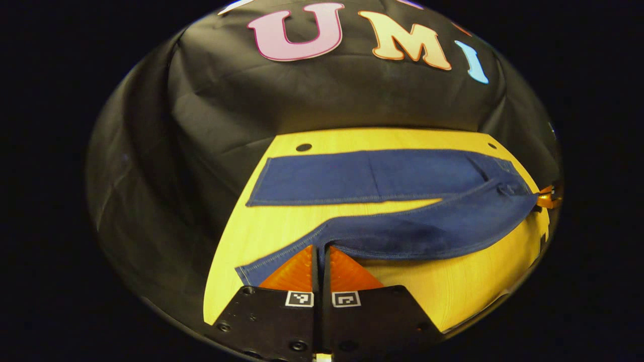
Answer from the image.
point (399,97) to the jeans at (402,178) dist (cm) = 33
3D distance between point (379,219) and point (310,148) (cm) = 34
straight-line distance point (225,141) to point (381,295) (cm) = 69
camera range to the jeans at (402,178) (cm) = 35
